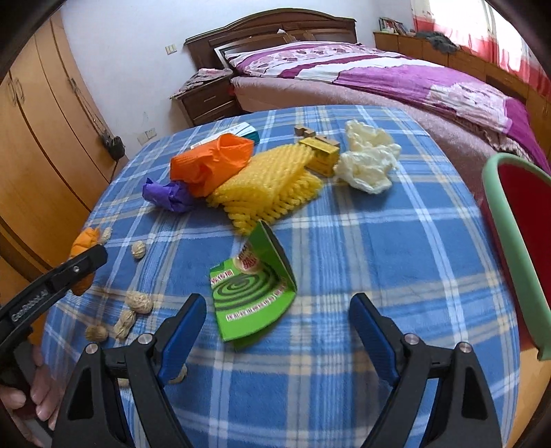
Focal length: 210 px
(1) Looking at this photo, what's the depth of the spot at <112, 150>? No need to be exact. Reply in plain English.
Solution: About 1052 millimeters from the camera.
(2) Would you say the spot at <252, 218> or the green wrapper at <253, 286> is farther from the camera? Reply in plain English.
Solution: Looks like the spot at <252, 218>.
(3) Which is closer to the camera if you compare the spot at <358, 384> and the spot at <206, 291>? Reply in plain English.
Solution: The spot at <358, 384>, by the look of it.
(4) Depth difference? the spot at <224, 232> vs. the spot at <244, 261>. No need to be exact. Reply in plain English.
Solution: 24 millimeters farther.
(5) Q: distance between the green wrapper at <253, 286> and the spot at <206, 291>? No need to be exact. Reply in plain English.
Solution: Estimated: 39 millimeters.
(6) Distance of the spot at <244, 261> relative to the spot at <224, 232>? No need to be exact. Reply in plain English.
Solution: 38 millimeters or so.
